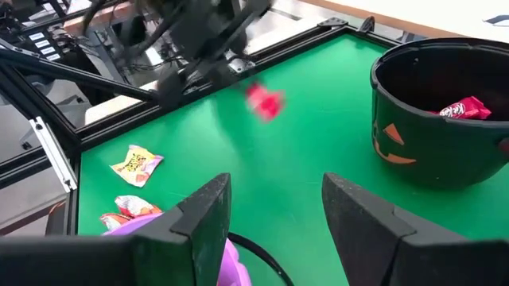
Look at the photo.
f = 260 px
In the camera image, which one lacks the other on its left side: the red candy located at (467, 110) or the yellow candy packet located at (135, 169)?
=> The yellow candy packet
Picture this frame reflected across its horizontal center line. On which side of the yellow candy packet located at (135, 169), right or left, does the red candy located at (467, 110) land?
=> Right
If you cropped rows off the top of the photo one at a time, which of the red candy located at (467, 110) or the yellow candy packet located at (135, 169) would disappear first?
=> The red candy
